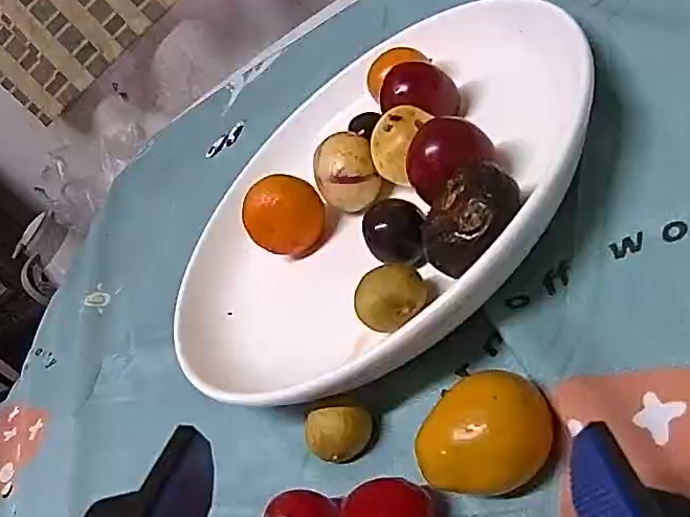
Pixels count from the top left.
Prompt: If the yellow-orange tomato located at (279, 207) and the yellow fruit located at (488, 434) were accidentally swapped, on which side of the yellow-orange tomato located at (279, 207) would the yellow fruit located at (488, 434) then be, right or left?
Response: left

Prompt: Which of the yellow fruit located at (488, 434) or the yellow-orange tomato located at (279, 207) could a straight wire from the camera reach only using the longer length?
Response: the yellow-orange tomato

Prompt: If the yellow-orange tomato located at (279, 207) were pushed sideways until it fit snugly against the yellow fruit located at (488, 434), which way would it travel in the photo, right or left?
Response: right

Prompt: Suppose someone insists the yellow-orange tomato located at (279, 207) is not closer to the camera than the yellow fruit located at (488, 434). Are they wrong or right?
Response: right

